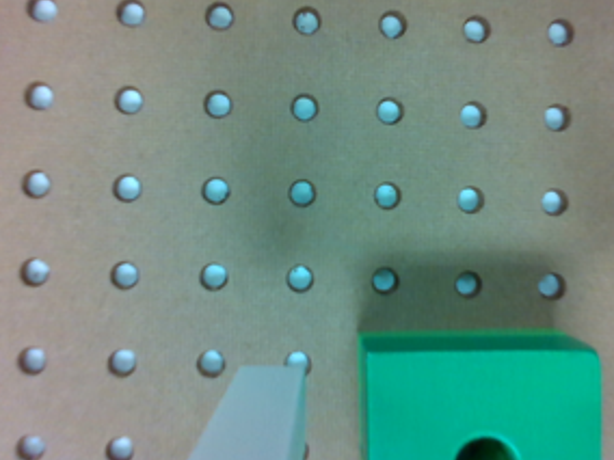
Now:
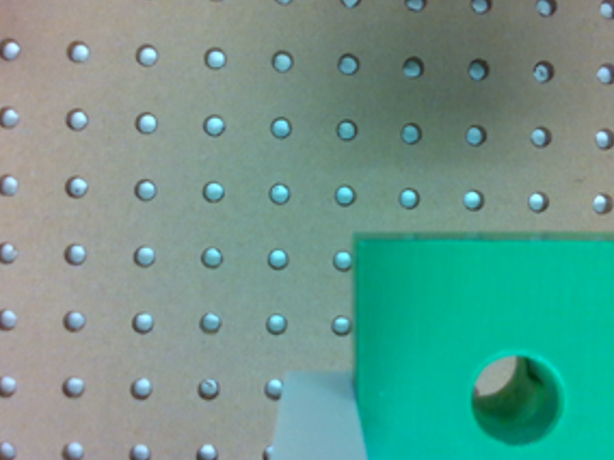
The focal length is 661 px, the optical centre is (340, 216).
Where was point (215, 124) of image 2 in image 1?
[216, 188]
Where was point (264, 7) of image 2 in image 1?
[282, 38]
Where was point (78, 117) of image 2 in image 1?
[38, 181]
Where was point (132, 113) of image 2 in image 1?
[109, 175]
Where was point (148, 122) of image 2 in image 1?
[129, 186]
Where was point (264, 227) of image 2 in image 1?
[280, 323]
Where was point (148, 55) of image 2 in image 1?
[130, 99]
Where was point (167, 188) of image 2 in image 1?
[153, 273]
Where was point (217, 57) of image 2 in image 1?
[220, 102]
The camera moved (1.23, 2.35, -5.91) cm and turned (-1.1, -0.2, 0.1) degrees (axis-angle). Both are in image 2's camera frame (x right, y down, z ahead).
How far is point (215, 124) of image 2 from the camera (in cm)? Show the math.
Same point in image 1: (216, 188)
Lens distortion: small
Corrected for the turn = (216, 188) rotated by (1.1, 0.2, -0.1) degrees = (218, 176)
Parallax in y = 176 - 124 = 52 px
Pixels from centre = 176 - 216 = -40 px
Depth = (focal length * move down - pixels from centre * move ahead) / parallax = (661 * 2.35 - (-40) * (-5.91)) / 52 = (1553.35 - 236.4) / 52 = 1316.95 / 52 = 25.3 cm
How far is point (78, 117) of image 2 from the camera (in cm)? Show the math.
Same point in image 1: (38, 181)
Lens distortion: small
Corrected for the turn = (38, 181) rotated by (1.1, 0.2, -0.1) degrees = (40, 169)
Parallax in y = 169 - 117 = 52 px
Pixels from centre = 169 - 216 = -47 px
Depth = (focal length * move down - pixels from centre * move ahead) / parallax = (661 * 2.35 - (-47) * (-5.91)) / 52 = (1553.35 - 277.77) / 52 = 1275.58 / 52 = 24.5 cm
